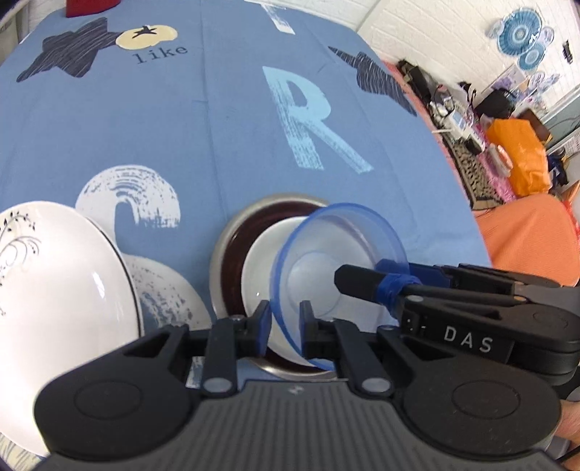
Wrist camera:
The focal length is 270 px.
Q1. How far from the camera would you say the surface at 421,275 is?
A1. Around 17.3 centimeters.

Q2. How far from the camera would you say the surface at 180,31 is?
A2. Around 32.4 centimeters.

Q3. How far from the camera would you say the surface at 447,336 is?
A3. Around 8.9 centimeters.

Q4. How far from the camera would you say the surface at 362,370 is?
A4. Around 6.5 centimeters.

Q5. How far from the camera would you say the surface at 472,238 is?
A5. Around 41.1 centimeters.

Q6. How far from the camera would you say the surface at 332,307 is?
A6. Around 18.9 centimeters.

